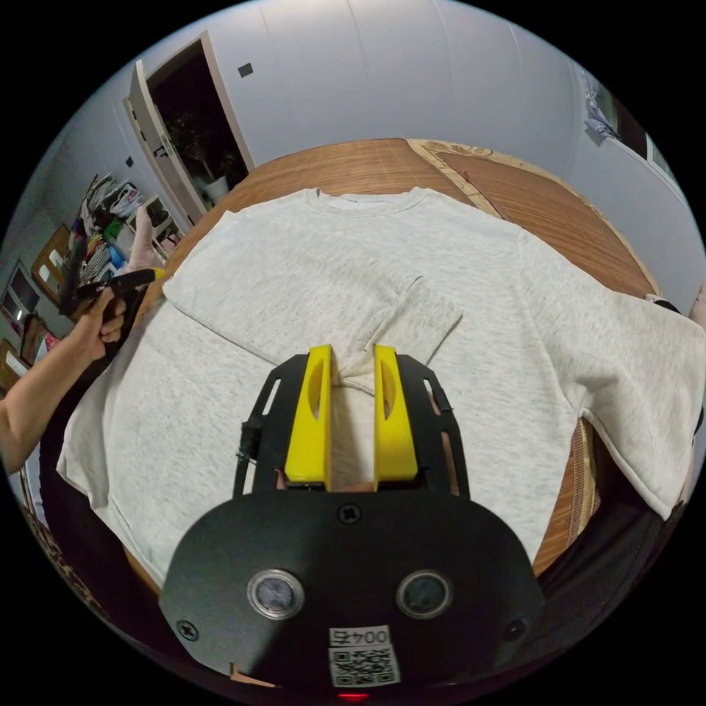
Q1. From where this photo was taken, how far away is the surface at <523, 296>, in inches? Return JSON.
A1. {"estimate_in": 7}

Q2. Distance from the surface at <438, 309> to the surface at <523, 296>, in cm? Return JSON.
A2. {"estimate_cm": 11}

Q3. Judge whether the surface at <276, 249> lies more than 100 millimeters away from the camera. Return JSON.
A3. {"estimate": true}

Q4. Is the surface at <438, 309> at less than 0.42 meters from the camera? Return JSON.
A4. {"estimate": true}

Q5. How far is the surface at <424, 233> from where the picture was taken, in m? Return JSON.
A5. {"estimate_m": 0.27}

